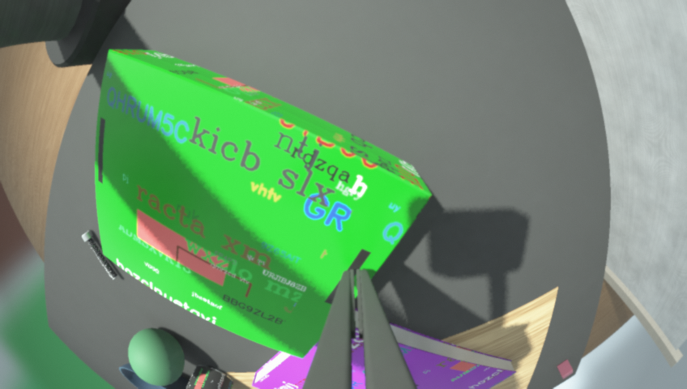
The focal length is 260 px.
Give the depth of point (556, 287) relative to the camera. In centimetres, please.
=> 16.5
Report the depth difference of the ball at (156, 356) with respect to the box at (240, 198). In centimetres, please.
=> 7.0
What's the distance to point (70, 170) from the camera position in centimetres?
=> 13.5
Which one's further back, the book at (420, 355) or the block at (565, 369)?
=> block
